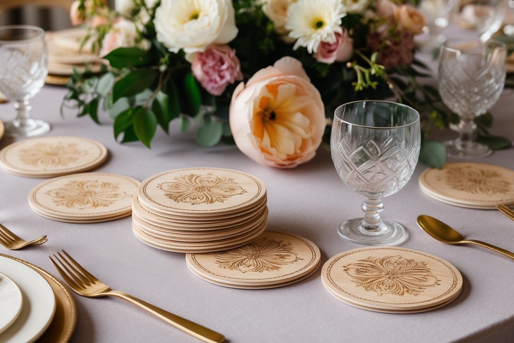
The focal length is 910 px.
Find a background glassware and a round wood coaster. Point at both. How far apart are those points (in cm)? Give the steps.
Background glassware: at (374, 162), depth ≈ 72.0 cm
Round wood coaster: at (391, 278), depth ≈ 67.8 cm
Offset in the image plane ≈ 8.7 cm
Depth offset = 72.0 - 67.8 = 4.2 cm
Straight-line distance = √(offset in the image plane² + depth offset²) = √(8.7² + 4.2²) = 9.7 cm
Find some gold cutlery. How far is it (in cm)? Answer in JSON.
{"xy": [8, 235], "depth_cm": 74.2}
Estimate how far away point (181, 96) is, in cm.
94.3
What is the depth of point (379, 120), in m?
0.788
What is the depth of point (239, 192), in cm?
73.8
